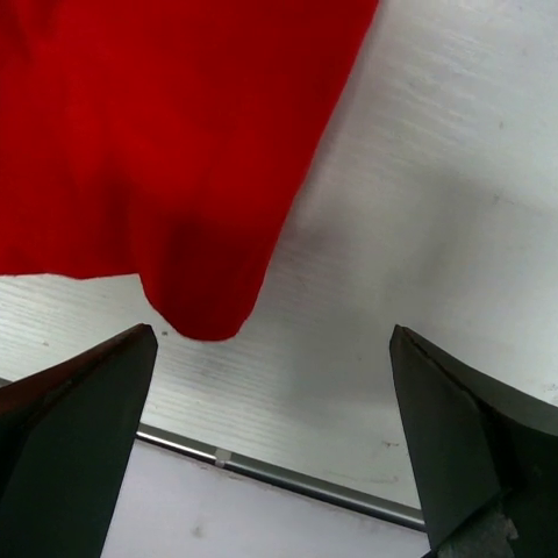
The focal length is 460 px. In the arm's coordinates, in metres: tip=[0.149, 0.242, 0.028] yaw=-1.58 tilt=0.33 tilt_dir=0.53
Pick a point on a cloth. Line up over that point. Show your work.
Cloth: pixel (104, 136)
Going straight down, the gripper lands at: (283, 303)
Error right in the picture ≈ -0.049 m
Error up in the picture ≈ 0.061 m
Picture right, in the arm's axes = (cos(yaw), sin(yaw)) = (cos(-1.58), sin(-1.58)) = (-0.009, -1.000)
Picture up, in the arm's axes = (-sin(yaw), cos(yaw)) = (1.000, -0.009)
Move = error right · picture right + error up · picture up = -0.049 · (-0.009, -1.000) + 0.061 · (1.000, -0.009) = (0.061, 0.048) m
New position = tip + move = (0.149, 0.242) + (0.061, 0.048) = (0.210, 0.290) m
Distance to move = √(0.061² + 0.048²) = 0.078 m
Lined up already (within 0.02 m)? 0.078 ≥ 0.02, so no
